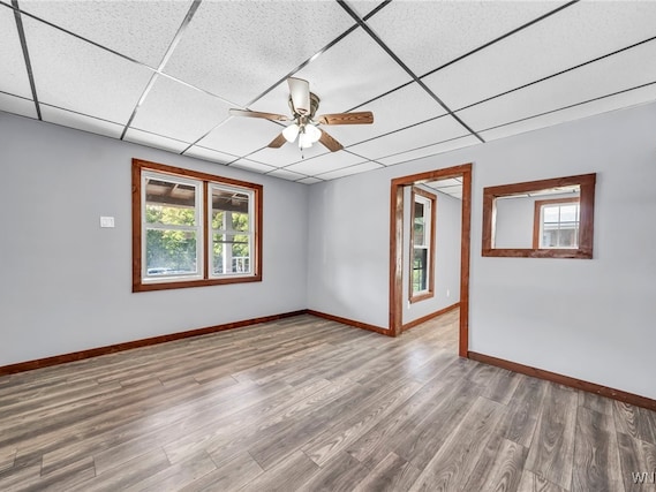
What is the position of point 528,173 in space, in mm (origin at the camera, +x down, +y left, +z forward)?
(-742, -2053, 2831)

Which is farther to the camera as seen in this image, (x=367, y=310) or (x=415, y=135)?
(x=367, y=310)

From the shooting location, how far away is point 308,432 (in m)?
1.90

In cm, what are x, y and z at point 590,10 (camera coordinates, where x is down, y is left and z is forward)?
(-118, -133, 139)

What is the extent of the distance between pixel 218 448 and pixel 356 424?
0.92 meters

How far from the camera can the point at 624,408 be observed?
7.23 feet

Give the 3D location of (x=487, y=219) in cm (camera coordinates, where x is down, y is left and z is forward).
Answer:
(-29, -176, 307)

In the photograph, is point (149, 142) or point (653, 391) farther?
point (149, 142)

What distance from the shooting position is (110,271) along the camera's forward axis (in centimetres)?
326

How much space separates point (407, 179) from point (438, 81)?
1902 mm

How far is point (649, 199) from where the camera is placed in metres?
2.20

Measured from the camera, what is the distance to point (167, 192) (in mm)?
3844

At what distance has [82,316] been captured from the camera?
3078mm

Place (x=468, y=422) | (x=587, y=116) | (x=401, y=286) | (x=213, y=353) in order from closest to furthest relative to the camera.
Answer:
(x=468, y=422)
(x=587, y=116)
(x=213, y=353)
(x=401, y=286)

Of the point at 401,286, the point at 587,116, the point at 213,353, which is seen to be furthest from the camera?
the point at 401,286

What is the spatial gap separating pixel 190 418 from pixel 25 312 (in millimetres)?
2175

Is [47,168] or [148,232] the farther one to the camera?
[148,232]

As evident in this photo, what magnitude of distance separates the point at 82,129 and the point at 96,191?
2.14 feet

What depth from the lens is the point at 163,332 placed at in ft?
11.9

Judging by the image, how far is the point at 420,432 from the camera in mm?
1909

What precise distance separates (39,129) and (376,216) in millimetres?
3949

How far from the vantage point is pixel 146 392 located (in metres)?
2.41

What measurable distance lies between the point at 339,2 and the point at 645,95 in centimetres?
248
